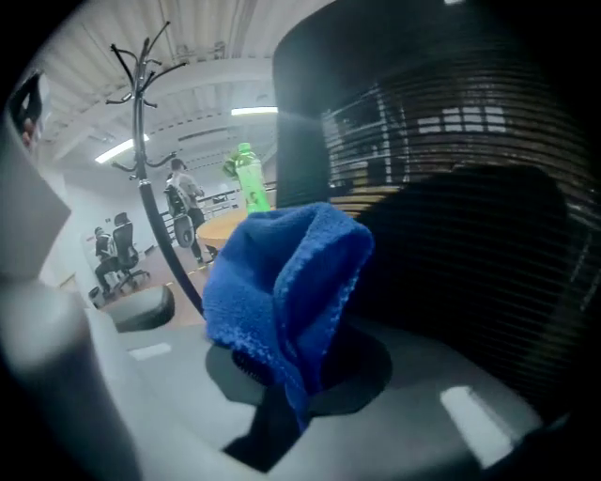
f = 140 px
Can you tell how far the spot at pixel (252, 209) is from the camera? Approx. 35.8 centimeters
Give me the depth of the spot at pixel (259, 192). Approx. 35.3 centimeters
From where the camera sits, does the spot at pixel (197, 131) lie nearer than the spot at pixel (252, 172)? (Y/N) N
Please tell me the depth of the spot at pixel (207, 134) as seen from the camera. Approx. 299.0 centimeters
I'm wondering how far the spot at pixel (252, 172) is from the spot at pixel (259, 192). Approx. 5.4 centimeters
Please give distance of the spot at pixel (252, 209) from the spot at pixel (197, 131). Approx. 449.6 centimeters
